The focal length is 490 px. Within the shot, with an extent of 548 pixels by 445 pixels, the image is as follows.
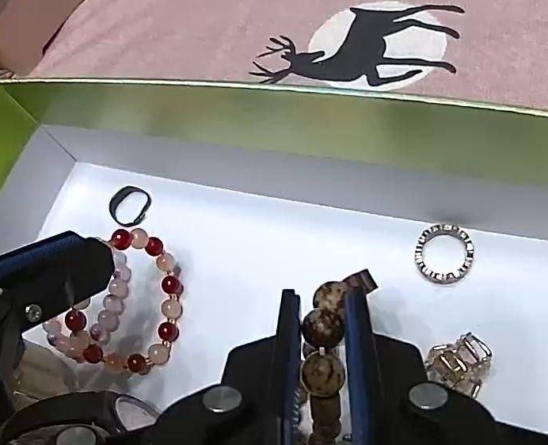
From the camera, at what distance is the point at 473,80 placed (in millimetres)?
205

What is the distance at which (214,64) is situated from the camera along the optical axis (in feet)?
0.870

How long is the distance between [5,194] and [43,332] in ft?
0.231

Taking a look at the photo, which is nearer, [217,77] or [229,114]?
[229,114]

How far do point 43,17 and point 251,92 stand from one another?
0.929 feet

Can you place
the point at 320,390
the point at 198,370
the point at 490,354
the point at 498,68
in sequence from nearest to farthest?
1. the point at 320,390
2. the point at 490,354
3. the point at 198,370
4. the point at 498,68

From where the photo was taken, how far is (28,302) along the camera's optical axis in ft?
0.410

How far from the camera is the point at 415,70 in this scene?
0.717 feet

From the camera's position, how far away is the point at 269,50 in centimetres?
25.5

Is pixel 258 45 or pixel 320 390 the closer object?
pixel 320 390

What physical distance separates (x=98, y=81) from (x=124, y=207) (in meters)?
0.077

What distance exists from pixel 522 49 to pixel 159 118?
0.171 m

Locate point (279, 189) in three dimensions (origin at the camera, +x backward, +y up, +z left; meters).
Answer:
(-0.197, 0.013, -0.002)

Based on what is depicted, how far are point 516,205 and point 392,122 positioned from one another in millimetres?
54

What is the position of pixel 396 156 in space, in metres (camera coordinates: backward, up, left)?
(-0.144, 0.020, -0.037)

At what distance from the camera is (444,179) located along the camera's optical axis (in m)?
0.147

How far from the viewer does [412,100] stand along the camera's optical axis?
120mm

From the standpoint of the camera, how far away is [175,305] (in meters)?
0.195

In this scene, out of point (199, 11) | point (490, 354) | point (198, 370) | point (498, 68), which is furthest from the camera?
point (199, 11)

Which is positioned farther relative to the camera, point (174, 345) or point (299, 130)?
point (174, 345)

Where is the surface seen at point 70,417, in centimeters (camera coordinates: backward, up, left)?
(-14.0, -6.4, 6.7)

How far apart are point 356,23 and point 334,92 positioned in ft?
0.456

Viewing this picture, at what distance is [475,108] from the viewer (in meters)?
0.113
